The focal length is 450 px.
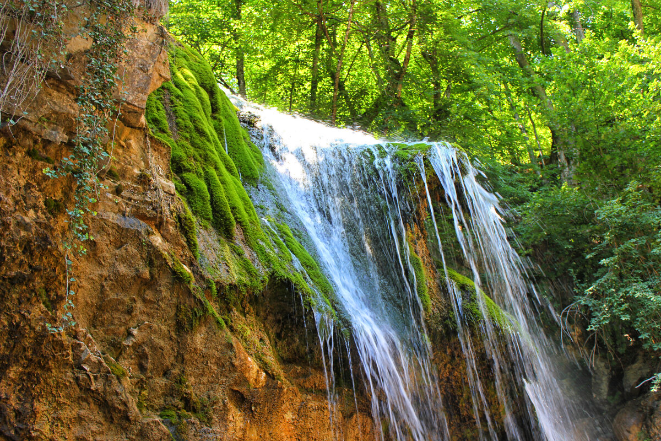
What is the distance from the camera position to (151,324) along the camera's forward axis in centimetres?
388

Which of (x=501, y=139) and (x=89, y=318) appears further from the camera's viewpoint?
(x=501, y=139)

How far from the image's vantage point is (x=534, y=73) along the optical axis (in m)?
15.0

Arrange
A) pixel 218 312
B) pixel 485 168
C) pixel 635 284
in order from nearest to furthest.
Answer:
pixel 218 312
pixel 635 284
pixel 485 168

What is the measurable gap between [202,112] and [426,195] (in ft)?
13.3

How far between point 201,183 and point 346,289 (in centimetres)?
251

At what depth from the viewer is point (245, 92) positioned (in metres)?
14.5

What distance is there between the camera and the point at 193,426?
12.5 ft

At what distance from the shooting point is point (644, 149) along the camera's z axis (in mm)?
10164

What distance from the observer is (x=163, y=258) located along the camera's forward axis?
13.2 feet

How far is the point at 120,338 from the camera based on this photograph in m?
3.71

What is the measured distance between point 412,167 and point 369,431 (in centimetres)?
440

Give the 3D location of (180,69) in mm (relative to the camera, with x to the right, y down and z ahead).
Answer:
(-2114, -2129, 6383)

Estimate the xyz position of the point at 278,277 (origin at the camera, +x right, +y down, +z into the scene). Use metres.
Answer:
(-0.58, 0.63, 5.03)

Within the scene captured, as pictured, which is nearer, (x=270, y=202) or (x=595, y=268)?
(x=270, y=202)

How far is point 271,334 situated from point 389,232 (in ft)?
10.8

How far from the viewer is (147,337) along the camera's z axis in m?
3.82

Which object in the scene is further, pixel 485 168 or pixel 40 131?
pixel 485 168

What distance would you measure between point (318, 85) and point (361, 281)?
941cm

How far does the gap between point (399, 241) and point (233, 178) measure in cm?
297

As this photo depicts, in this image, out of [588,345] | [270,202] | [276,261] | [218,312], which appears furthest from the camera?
[588,345]

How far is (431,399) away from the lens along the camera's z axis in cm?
620

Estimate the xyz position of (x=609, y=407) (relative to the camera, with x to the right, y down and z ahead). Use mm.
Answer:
(5849, 3909, 9469)
